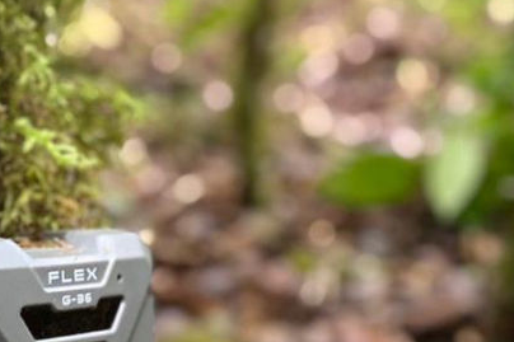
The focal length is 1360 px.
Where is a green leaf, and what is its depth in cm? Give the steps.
Pixel: (456, 172)
Edges: (437, 218), (473, 127)
Size in pixels = √((473 − 437)² + (218 − 127)²) = 98 px
Actual size ≈ 9.4 cm
Distance = focal length × actual size / size in pixels = 1360 × 9.4 / 98 = 130.4 cm
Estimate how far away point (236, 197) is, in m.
1.514
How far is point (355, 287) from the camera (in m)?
1.318
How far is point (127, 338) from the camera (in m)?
0.416
